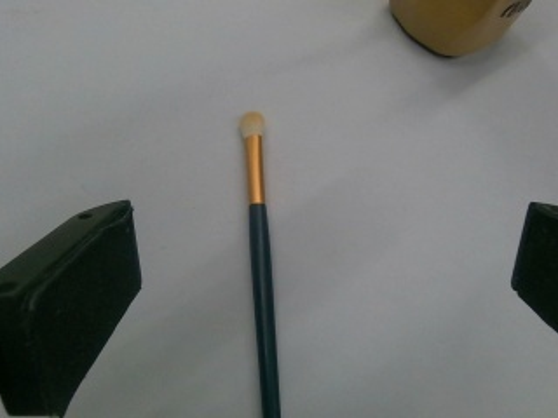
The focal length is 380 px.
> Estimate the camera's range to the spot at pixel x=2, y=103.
16.8 centimeters
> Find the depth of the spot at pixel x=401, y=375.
14.3 centimeters
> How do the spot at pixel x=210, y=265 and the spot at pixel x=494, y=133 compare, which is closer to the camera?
the spot at pixel x=210, y=265
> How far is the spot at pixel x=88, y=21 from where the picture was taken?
19.5 centimeters
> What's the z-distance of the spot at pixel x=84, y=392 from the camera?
12.7 centimeters
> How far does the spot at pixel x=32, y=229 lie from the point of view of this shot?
14.7 centimeters
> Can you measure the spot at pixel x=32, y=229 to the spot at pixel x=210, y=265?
7.0 centimeters
